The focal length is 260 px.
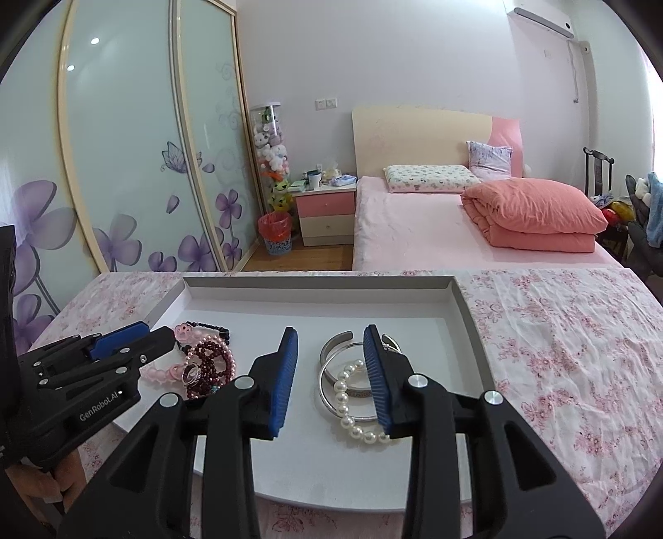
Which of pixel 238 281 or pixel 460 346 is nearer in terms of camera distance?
pixel 460 346

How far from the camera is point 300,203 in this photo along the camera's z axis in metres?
1.862

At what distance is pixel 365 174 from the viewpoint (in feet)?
6.345

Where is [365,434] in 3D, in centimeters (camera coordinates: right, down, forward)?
(2.3, 10.9, 14.3)

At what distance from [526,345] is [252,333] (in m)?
0.275

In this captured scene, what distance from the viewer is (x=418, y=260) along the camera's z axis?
2.955 feet

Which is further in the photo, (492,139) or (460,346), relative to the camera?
(492,139)

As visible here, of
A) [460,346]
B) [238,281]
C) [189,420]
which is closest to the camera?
[189,420]

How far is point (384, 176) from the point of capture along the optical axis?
74.76 inches

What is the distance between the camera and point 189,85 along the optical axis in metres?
1.075

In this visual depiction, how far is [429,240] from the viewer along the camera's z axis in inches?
39.82

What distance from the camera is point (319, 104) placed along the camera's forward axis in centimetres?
175.4

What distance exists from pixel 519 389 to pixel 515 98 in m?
2.498

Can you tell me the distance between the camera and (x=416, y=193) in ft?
5.037

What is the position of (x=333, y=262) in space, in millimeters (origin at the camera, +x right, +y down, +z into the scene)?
(20, -48, 1797)

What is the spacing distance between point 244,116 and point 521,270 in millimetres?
2220

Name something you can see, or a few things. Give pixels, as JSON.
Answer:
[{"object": "pearl bracelet", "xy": [346, 422]}]

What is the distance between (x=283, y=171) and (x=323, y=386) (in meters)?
1.974
